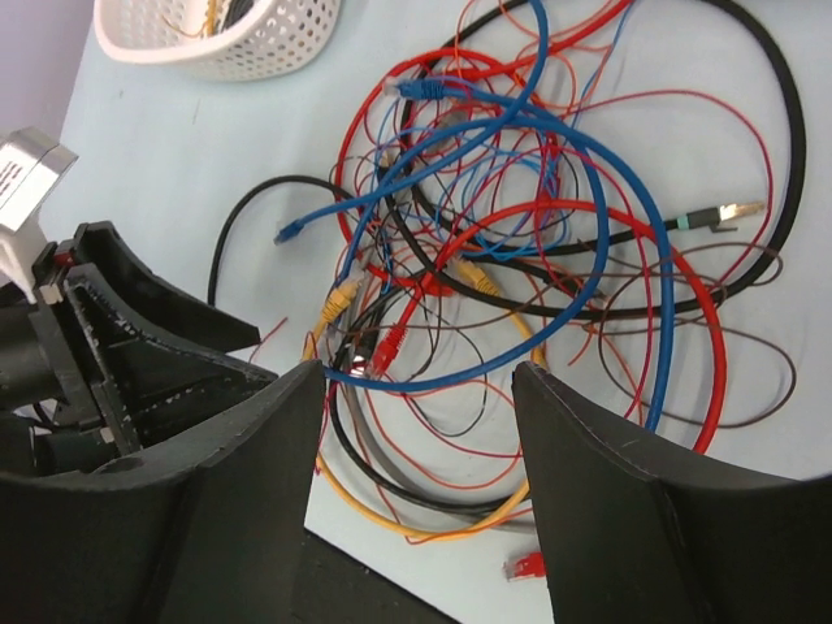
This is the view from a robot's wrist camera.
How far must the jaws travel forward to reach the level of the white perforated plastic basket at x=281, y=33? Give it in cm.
roughly 33.3 cm
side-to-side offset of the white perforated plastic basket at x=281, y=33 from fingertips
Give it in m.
0.107 m left
